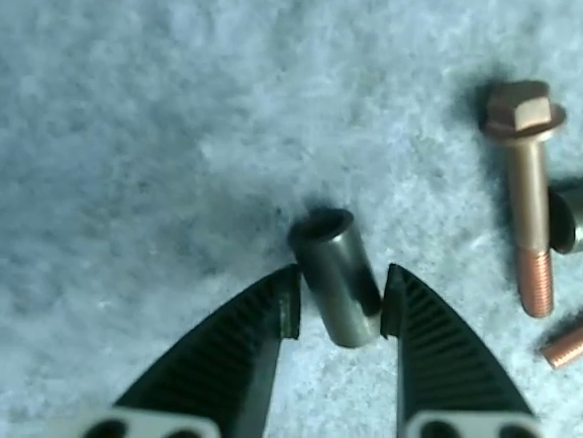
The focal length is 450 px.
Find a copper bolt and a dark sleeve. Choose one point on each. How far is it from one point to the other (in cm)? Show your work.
Copper bolt: pixel (525, 206), depth ~ 12.6 cm
Dark sleeve: pixel (333, 267), depth ~ 11.2 cm
Gap in the image plane ~ 5.5 cm
Depth gap = 12.6 - 11.2 = 1.4 cm
Straight-line distance = sqrt(gap in the image plane**2 + depth gap**2) = sqrt(5.5**2 + 1.4**2) = 5.7 cm
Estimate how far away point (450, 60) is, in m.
0.115
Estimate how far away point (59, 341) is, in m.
0.124
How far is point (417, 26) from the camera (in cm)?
11.0
